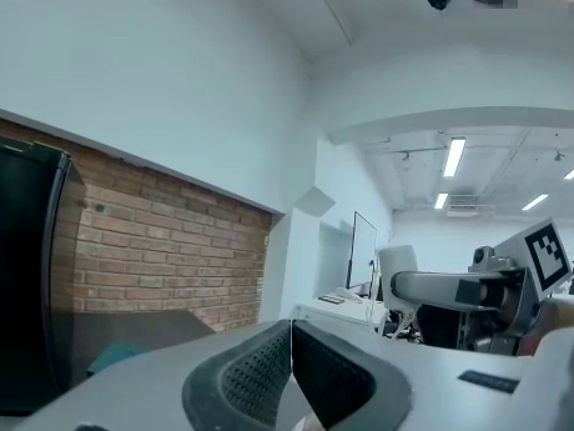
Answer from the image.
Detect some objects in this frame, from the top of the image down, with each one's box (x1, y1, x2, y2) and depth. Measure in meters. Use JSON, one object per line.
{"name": "ceiling light", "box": [443, 137, 465, 177], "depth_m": 2.044}
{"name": "whiteboard", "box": [347, 212, 377, 289], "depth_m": 2.434}
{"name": "white desk", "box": [293, 299, 387, 330], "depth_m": 1.291}

